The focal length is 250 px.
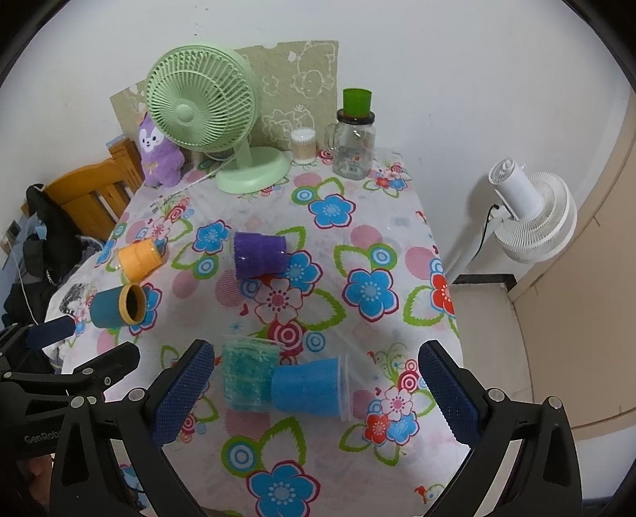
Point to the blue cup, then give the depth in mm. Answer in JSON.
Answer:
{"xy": [309, 388], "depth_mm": 220}

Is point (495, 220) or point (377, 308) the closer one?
point (377, 308)

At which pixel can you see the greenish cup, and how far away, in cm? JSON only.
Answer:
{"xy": [248, 376], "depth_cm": 23.3}

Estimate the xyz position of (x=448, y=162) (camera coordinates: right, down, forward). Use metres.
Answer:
(0.379, -0.314, 0.575)

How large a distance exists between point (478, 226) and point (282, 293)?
2.700 ft

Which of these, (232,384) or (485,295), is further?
(485,295)

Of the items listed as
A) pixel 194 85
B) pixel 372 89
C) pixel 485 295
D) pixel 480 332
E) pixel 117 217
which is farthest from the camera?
pixel 485 295

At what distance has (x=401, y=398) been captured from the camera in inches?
10.27

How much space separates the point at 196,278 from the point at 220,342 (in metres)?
0.12

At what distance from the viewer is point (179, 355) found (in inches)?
11.72

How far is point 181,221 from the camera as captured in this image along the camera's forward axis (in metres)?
0.44

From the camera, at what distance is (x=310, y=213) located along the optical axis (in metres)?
0.44

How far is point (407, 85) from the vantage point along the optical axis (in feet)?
1.34

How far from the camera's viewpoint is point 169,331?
0.32 meters

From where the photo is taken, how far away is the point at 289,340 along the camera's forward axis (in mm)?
311

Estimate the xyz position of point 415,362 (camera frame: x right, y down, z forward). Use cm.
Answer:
(13.0, 11.8, 28.5)

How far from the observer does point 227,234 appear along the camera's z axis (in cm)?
41.6

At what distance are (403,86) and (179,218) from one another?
0.58 m

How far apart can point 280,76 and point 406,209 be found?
0.40 meters
